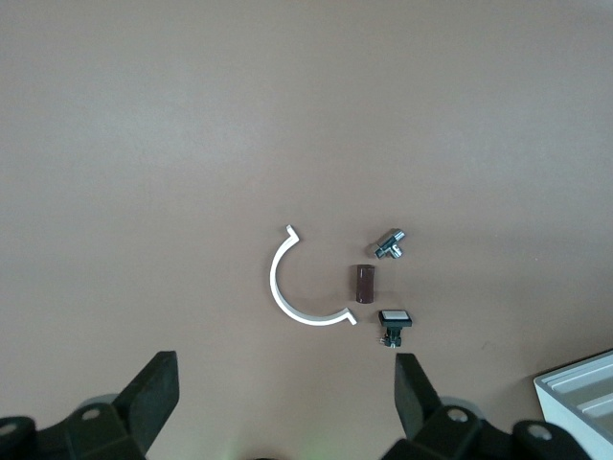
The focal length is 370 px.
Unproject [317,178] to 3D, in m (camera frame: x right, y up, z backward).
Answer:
(0.013, 0.090, -0.607)

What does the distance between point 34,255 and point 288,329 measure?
44.2 centimetres

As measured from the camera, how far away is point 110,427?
99 mm

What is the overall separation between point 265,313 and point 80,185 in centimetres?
36.8

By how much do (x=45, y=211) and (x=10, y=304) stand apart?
0.574ft

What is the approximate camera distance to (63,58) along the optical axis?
567 millimetres

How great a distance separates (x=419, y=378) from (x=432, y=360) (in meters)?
0.591

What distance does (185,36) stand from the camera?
22.32 inches

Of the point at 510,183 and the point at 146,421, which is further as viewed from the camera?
the point at 510,183

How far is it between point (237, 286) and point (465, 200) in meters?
0.410

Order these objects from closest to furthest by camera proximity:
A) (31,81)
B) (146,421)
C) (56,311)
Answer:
(146,421), (31,81), (56,311)

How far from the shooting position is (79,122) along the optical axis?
582mm

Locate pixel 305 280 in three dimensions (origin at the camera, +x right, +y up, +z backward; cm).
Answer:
(-0.8, -7.9, -63.3)

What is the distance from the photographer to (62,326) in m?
0.633

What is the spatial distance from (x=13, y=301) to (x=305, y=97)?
1.954 feet

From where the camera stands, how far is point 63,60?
568 mm

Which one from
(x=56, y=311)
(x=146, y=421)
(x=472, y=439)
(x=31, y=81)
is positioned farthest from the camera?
(x=56, y=311)

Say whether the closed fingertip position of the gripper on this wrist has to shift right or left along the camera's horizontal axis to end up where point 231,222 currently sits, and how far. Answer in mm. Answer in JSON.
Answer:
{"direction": "left", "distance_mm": 119}

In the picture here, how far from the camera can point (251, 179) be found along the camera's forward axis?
0.604 m

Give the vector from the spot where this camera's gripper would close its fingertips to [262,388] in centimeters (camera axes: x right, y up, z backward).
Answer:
(-7.3, -21.4, -49.7)

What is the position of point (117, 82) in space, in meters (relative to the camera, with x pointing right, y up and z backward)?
(-0.300, 0.236, -0.575)

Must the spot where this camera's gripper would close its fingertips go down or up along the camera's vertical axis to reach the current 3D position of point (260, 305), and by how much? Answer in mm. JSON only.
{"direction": "down", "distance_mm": 60}

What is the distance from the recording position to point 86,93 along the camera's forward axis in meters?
0.576

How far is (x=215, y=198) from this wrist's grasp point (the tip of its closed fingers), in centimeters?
48.0

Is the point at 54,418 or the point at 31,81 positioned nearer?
the point at 31,81

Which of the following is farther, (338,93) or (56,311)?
(56,311)

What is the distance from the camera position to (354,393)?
2.191 ft
